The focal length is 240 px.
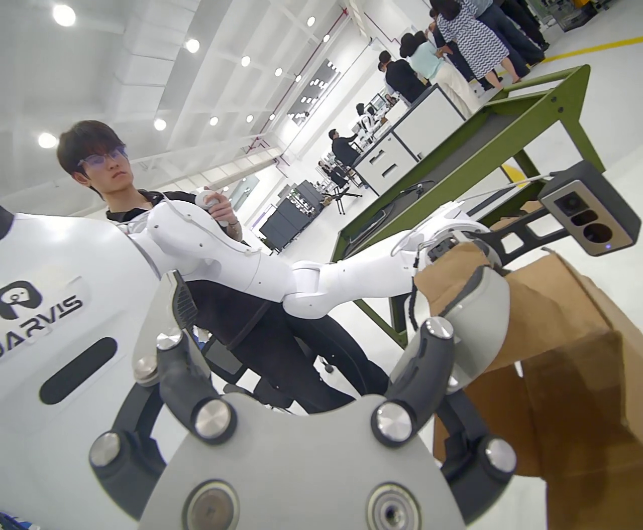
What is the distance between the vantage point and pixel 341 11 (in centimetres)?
500.7

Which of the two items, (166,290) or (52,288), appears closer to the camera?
(166,290)

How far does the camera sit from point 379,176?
157.9cm

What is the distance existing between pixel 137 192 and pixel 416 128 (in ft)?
4.833

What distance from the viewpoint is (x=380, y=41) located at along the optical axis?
16.029 feet

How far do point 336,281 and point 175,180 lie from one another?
5326 millimetres

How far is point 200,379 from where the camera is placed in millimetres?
68

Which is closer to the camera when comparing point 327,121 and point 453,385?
point 453,385

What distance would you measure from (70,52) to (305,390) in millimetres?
4262

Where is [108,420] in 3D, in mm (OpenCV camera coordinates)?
(-188, 153, 213)

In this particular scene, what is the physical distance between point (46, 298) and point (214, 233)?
253mm

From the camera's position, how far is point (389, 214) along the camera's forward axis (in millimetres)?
802

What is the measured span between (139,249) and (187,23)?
4541 mm

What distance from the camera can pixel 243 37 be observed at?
12.727 ft

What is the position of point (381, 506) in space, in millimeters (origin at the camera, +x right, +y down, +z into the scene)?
(14, 48, 43)

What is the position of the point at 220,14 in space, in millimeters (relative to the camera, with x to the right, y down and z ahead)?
(-1292, -3496, 3236)

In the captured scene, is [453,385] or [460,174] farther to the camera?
[460,174]

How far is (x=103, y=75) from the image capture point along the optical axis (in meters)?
2.942

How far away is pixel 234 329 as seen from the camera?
0.753 meters

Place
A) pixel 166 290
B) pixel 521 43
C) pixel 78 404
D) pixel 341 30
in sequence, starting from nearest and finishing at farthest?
pixel 166 290
pixel 78 404
pixel 521 43
pixel 341 30

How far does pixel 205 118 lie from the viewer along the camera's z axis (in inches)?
180.69

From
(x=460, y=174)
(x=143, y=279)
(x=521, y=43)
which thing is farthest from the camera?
(x=521, y=43)

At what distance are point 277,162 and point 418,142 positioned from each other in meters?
4.761
